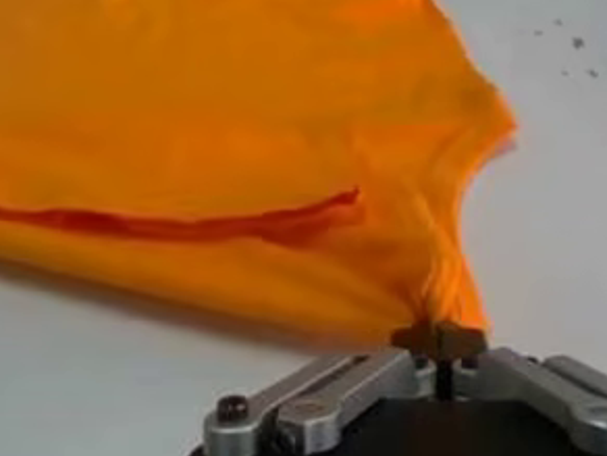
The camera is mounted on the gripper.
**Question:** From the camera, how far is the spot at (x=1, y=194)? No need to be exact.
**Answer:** roughly 28cm

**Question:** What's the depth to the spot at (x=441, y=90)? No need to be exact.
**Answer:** roughly 37cm

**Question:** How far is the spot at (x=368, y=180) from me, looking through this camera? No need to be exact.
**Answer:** roughly 30cm

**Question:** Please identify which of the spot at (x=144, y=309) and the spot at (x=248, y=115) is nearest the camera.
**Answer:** the spot at (x=144, y=309)

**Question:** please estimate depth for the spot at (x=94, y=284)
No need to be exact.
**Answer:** roughly 26cm

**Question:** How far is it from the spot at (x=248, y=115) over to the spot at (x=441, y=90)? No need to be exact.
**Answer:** roughly 11cm

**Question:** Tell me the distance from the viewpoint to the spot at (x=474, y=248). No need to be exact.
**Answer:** roughly 29cm

